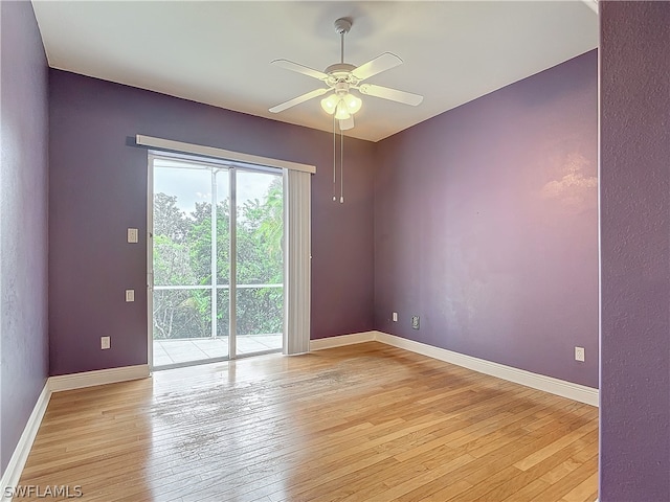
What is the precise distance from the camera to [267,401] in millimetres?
2996

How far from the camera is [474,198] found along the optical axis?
12.6 feet

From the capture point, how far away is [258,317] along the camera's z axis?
14.6ft

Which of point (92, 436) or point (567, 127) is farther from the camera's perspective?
point (567, 127)

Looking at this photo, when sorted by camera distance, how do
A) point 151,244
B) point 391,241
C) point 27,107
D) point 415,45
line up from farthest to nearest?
point 391,241 > point 151,244 > point 415,45 > point 27,107

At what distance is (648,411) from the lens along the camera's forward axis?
51.4 inches

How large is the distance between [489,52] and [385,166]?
220 cm

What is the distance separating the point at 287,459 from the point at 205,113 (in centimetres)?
339

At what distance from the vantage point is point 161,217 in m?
3.85

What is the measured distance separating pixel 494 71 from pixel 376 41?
46.2 inches

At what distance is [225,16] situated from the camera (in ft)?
8.13

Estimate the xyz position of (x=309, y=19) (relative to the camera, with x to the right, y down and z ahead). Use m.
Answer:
(-0.17, -1.55, 2.49)

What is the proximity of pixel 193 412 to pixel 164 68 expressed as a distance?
9.24 ft

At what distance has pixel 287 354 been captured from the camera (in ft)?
14.4

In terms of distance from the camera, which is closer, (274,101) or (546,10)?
(546,10)

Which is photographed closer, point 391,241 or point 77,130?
point 77,130

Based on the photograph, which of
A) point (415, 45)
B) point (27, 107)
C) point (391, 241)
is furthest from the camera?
point (391, 241)

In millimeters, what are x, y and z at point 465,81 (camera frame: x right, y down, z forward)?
(1188, -1551, 3396)

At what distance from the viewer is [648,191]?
4.33 ft

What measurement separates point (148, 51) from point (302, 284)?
2763 mm

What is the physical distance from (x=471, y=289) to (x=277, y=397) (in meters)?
2.21

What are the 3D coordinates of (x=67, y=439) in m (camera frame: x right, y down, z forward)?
(-1.68, 1.19, 2.34)

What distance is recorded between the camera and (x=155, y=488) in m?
1.86
